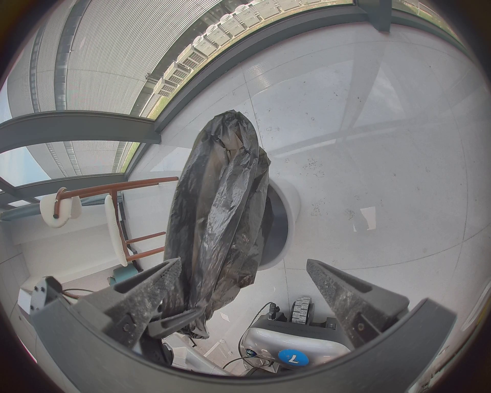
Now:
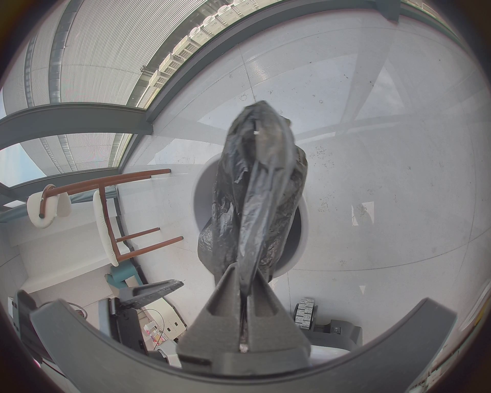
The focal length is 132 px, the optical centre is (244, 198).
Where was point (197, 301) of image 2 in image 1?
hidden
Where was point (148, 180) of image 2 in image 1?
[156, 186]
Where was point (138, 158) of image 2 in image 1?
[146, 165]
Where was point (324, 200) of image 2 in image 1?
[315, 206]
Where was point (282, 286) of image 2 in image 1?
[281, 285]
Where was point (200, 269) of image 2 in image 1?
hidden
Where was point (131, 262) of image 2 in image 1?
[133, 265]
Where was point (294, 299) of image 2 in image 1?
[292, 297]
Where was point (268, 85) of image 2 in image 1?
[267, 103]
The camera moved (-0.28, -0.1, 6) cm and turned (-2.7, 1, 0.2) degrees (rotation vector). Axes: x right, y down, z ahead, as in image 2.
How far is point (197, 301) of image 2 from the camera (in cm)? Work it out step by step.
Same point in image 1: hidden, so can't triangulate
Depth by eye: about 91.7 cm
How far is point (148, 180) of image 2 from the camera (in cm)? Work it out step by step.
Same point in image 1: (156, 186)
Lens distortion: too large to triangulate
Depth by eye: about 89.9 cm
